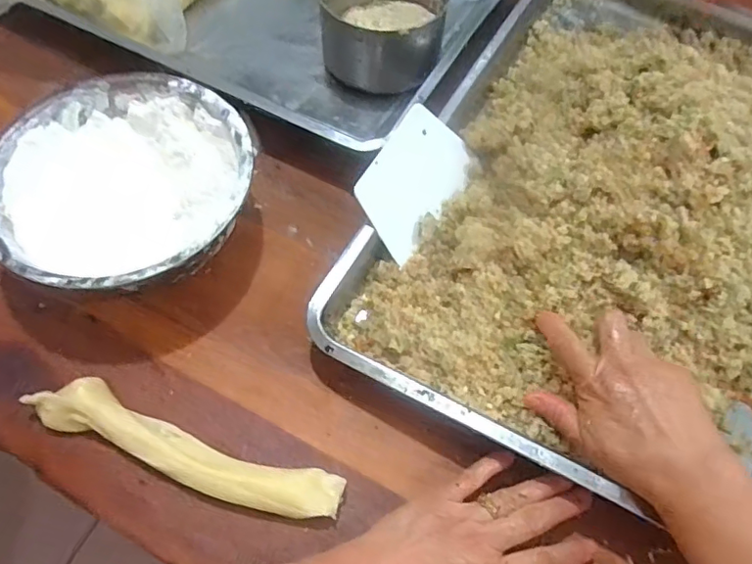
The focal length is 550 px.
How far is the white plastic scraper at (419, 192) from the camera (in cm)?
52.0
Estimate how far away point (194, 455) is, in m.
0.415
